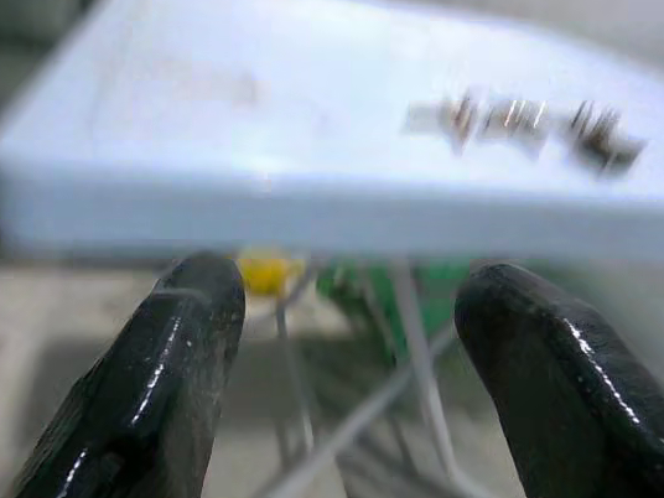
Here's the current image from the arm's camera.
What's the distance from my viewpoint to the point at <307, 131>, in m?
0.276
If you stretched a string from the point at <191, 221> straight to the point at <175, 382>, how long would it be, in m?
0.175
Given the point at <119, 229> and the point at <175, 382>, return the one closer to the camera.
point at <175, 382>
How much is the distance from the point at <426, 382> to the point at <119, 229>, in m?
0.521
Between the point at <66, 219> and the point at <321, 229>, how much farther out is the latter, in m?
0.035
